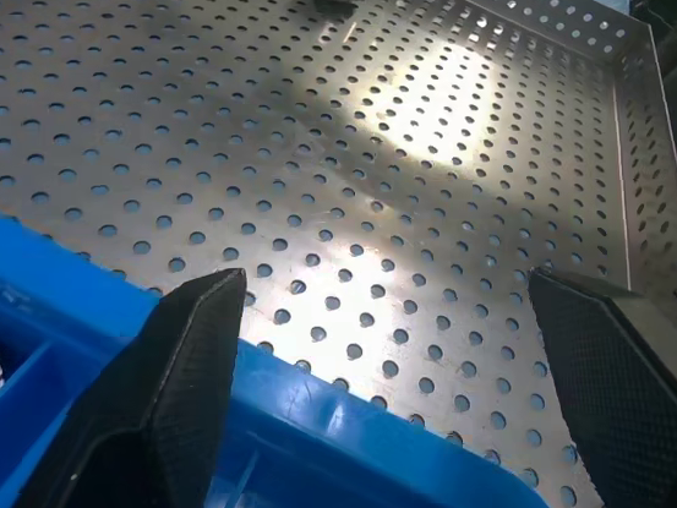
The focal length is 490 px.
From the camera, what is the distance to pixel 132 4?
268mm

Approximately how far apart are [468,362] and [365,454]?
104 millimetres

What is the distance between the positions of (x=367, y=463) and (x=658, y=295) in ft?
0.66

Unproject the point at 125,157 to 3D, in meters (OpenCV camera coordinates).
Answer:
(-0.090, -0.041, 0.202)

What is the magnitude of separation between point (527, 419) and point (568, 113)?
0.24m

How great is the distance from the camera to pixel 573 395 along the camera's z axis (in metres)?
0.08

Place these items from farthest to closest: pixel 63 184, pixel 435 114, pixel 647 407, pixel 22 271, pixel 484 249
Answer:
1. pixel 435 114
2. pixel 484 249
3. pixel 63 184
4. pixel 22 271
5. pixel 647 407

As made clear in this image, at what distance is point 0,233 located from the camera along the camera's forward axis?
105mm

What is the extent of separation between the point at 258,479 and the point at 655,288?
21.5cm

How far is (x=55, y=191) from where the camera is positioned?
7.21 inches

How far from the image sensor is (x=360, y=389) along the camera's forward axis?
173 millimetres

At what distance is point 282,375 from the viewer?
105 millimetres

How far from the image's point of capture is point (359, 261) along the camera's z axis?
207 mm

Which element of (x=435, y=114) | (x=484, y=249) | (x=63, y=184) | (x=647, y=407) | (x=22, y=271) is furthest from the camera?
(x=435, y=114)

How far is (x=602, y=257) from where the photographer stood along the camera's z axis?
262mm

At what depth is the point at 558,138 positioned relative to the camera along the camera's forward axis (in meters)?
0.32

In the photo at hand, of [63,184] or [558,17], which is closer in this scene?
[63,184]

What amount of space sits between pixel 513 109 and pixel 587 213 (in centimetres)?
8.9

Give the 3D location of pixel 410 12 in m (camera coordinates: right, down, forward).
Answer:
(0.055, -0.186, 0.364)

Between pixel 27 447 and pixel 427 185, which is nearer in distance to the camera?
pixel 27 447

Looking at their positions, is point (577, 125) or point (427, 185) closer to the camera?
point (427, 185)

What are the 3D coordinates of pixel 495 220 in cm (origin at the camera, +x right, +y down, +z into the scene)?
(8.2, -1.7, 25.3)

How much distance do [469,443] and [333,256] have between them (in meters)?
0.09
